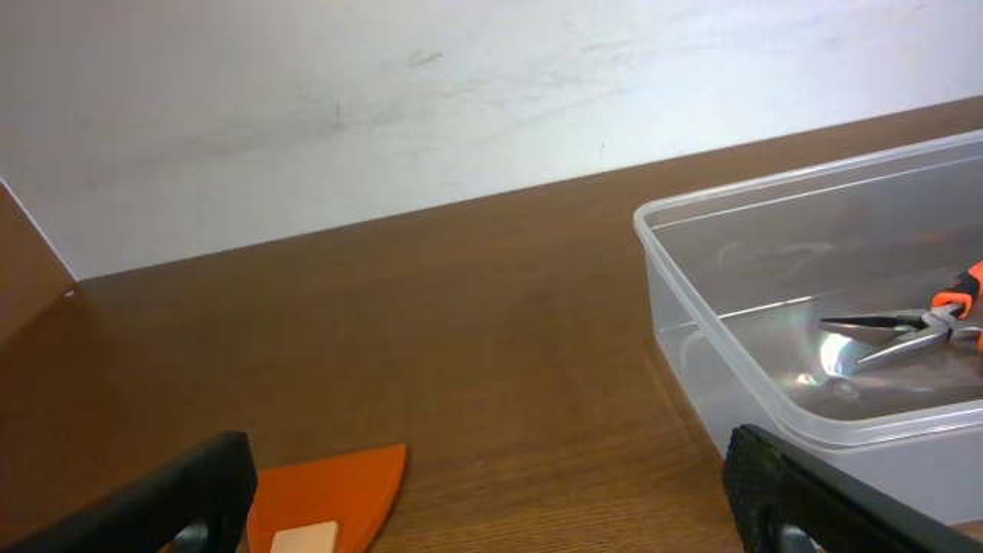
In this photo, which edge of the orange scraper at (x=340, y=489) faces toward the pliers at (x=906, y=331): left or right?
right
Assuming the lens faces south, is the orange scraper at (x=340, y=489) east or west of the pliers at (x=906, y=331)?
east
